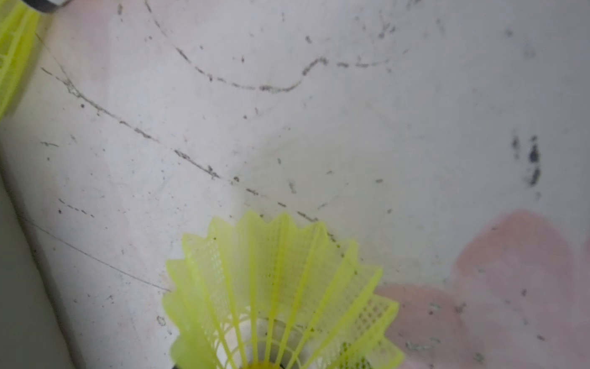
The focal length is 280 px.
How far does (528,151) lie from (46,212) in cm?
18.9

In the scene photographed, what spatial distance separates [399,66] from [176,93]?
76mm

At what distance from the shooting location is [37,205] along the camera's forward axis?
0.410ft

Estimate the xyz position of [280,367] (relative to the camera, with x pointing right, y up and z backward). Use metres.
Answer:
(-0.006, -0.063, -0.100)

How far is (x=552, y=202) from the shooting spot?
8.6cm

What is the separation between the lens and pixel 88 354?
132 millimetres

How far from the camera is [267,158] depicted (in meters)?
0.10

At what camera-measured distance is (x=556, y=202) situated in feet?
0.28

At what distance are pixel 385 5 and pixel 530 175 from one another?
0.06 meters

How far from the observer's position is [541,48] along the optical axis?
8.2 cm

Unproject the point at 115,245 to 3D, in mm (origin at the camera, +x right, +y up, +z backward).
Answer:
(-82, -26, -119)

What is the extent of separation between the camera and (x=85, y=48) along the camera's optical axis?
0.357 ft

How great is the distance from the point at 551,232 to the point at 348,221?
0.06 metres

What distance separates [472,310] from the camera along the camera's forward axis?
0.09m

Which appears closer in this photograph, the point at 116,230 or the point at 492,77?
the point at 492,77

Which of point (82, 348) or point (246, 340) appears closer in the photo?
point (246, 340)
